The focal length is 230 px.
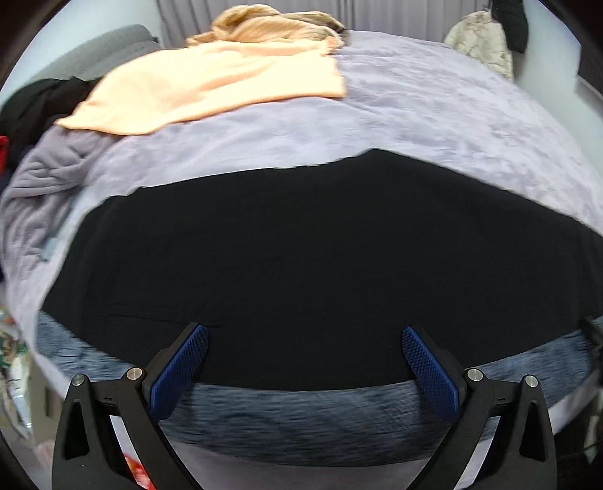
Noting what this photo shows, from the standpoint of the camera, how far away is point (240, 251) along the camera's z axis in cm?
13.9

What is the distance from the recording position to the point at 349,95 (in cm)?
28.5

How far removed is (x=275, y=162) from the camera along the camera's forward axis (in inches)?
8.29

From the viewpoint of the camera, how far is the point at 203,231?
0.148 metres

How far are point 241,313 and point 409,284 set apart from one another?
0.305 feet

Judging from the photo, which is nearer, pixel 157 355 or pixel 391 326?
pixel 157 355

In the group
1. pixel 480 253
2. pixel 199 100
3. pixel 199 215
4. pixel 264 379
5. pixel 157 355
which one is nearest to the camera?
pixel 157 355

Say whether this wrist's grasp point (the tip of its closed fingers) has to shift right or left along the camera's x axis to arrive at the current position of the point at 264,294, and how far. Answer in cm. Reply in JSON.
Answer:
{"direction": "left", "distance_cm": 2.1}

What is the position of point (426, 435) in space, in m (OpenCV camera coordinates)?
(0.059, 0.086, 0.074)

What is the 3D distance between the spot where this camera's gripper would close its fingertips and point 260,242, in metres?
0.051

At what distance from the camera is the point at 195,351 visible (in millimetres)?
93

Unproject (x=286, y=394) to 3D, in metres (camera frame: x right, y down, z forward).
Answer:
(-0.008, 0.064, 0.094)

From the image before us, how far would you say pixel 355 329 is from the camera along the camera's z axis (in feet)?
0.360

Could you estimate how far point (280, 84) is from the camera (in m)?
0.311

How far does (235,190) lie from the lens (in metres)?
0.167

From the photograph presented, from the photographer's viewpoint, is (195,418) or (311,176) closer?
(195,418)

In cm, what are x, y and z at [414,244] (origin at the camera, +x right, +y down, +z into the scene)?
(6.8, -0.7, 13.1)

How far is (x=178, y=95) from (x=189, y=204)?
0.348m

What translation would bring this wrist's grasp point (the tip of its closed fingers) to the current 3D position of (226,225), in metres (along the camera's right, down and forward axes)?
(-0.051, -0.055, 0.019)

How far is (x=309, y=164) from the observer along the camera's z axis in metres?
0.203

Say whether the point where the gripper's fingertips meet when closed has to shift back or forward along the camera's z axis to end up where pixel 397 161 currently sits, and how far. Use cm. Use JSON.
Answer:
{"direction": "forward", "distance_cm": 3.4}

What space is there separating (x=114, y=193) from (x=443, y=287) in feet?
1.174

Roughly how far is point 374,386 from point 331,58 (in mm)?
563

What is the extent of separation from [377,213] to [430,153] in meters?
0.129

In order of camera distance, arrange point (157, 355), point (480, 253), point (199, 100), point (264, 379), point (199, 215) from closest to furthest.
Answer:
point (157, 355) → point (264, 379) → point (480, 253) → point (199, 215) → point (199, 100)

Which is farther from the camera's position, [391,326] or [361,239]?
[361,239]

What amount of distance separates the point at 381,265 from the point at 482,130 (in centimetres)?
31.4
